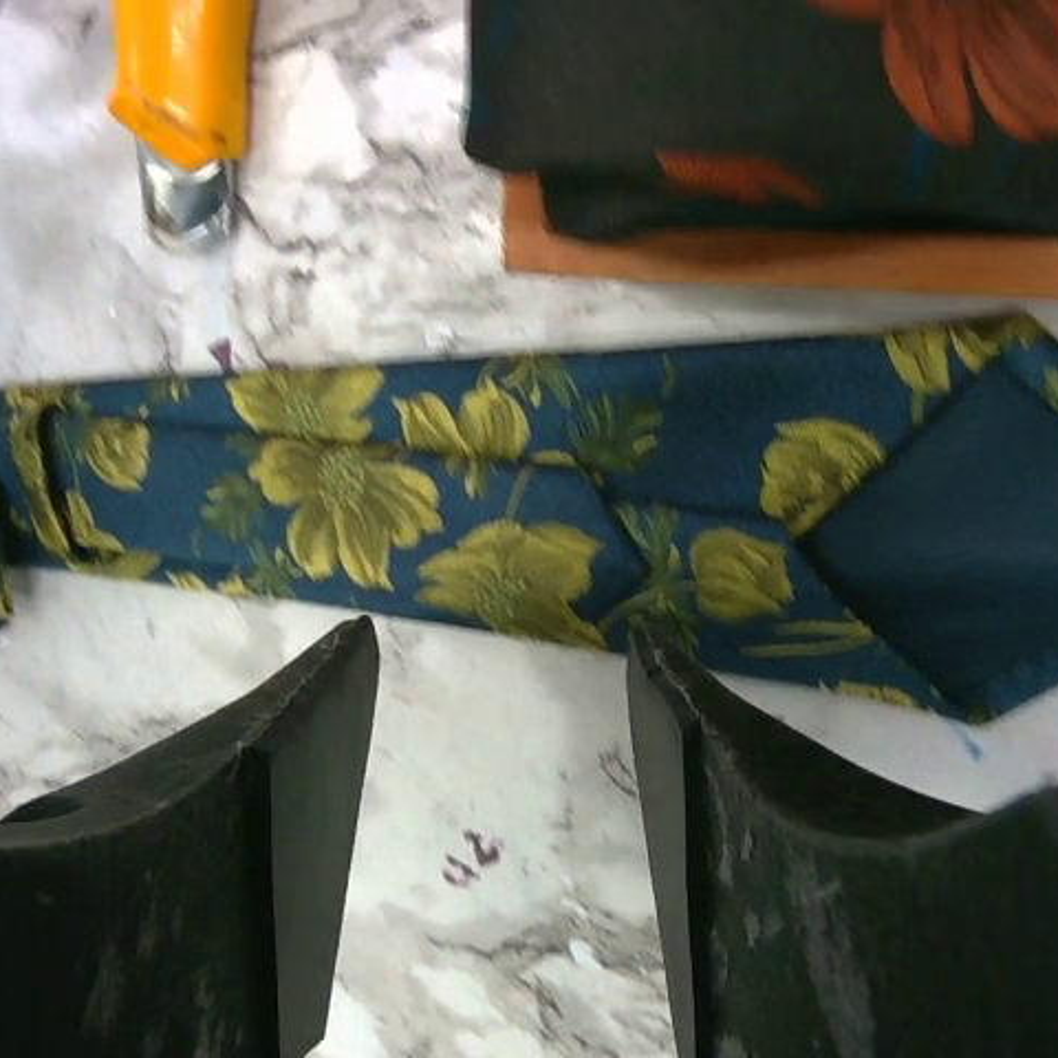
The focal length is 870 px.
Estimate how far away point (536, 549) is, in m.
0.172
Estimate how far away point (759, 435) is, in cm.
15.7
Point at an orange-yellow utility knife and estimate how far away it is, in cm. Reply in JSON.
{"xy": [184, 49], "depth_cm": 17.5}
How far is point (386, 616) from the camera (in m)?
0.202
